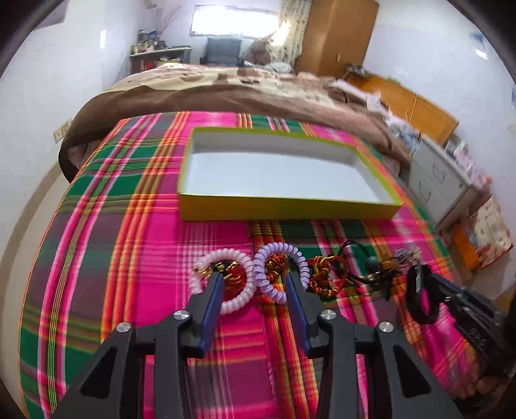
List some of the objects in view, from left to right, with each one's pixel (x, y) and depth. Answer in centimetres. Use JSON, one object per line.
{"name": "brown blanket", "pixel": [173, 87], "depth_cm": 62.0}
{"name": "pink spiral hair tie", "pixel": [203, 264], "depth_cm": 14.8}
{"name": "yellow shallow box", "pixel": [226, 174], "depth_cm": 23.5}
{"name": "pink spiral hair tie", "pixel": [261, 280], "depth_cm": 13.9}
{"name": "black cord bracelet", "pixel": [356, 278], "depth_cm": 16.1}

